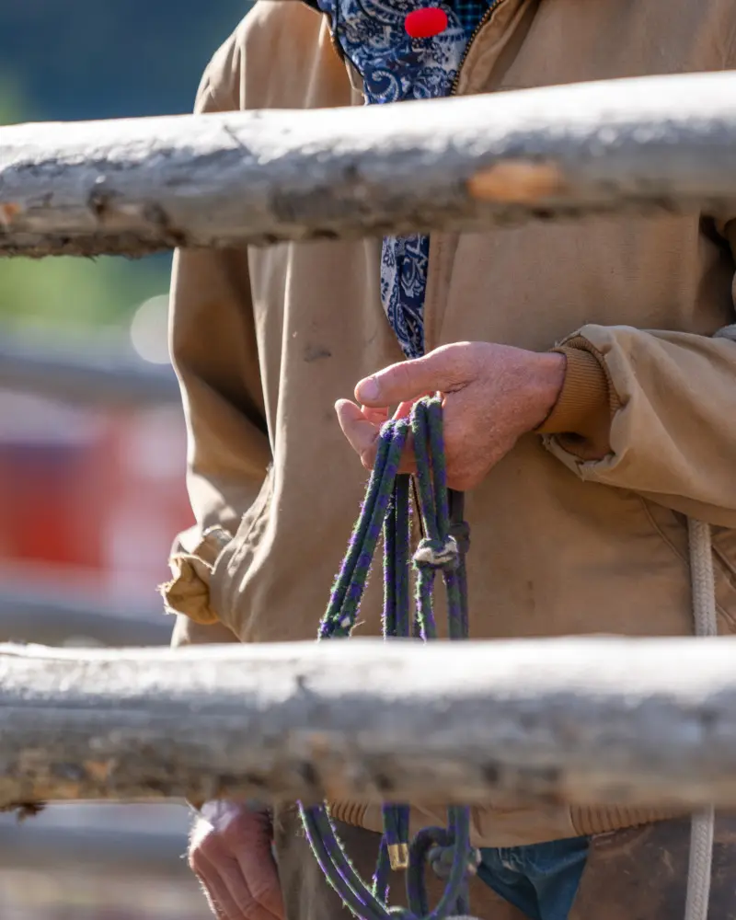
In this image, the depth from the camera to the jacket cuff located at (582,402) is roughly 1.815 m.
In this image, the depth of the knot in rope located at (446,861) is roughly 1.722 m.
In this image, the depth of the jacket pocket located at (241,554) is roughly 2.062 m.
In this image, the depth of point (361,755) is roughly 1.340 m.
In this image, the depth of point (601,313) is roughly 1.881 m.
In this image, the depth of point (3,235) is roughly 1.464 m.
